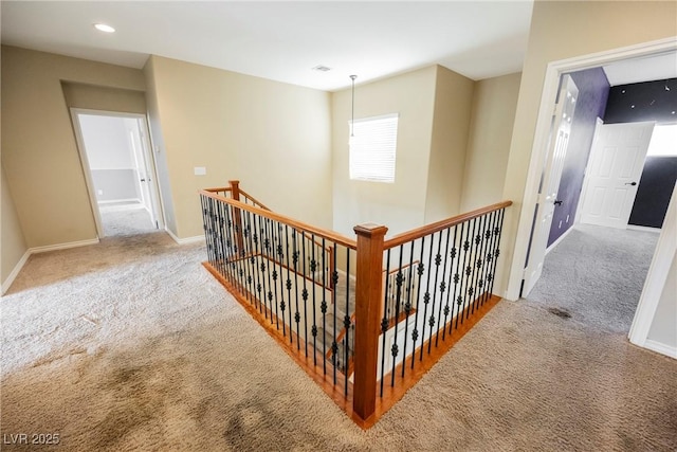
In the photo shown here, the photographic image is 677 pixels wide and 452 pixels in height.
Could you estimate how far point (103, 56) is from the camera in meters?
3.53

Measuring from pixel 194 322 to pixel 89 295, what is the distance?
131 cm

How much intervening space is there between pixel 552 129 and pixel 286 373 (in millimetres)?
2791

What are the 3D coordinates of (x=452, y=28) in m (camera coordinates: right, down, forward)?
(1.16, -2.01, 2.73)

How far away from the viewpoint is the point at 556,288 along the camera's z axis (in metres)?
2.79

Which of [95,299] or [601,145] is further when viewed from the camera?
[601,145]

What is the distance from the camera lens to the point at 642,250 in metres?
3.95

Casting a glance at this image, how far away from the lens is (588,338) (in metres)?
2.03

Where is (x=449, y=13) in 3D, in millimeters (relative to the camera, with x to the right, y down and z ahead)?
(1008, -1939, 2445)

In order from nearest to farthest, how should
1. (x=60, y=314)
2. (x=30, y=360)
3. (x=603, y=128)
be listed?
(x=30, y=360), (x=60, y=314), (x=603, y=128)

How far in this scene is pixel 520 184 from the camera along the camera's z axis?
2355mm

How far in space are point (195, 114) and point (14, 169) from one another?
7.54ft

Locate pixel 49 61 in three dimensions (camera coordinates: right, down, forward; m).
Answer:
(-3.70, -2.10, 3.43)

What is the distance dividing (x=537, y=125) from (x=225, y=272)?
331 cm

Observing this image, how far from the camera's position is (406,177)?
4.47 m

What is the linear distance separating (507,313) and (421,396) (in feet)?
4.21

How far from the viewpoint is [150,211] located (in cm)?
554

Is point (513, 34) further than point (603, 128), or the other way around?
point (603, 128)

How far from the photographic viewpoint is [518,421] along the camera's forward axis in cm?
140

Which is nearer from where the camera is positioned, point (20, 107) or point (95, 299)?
point (95, 299)

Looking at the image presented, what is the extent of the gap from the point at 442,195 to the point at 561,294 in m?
2.28

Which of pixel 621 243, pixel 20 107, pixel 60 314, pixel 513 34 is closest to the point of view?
pixel 60 314

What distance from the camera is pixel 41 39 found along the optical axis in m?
3.03
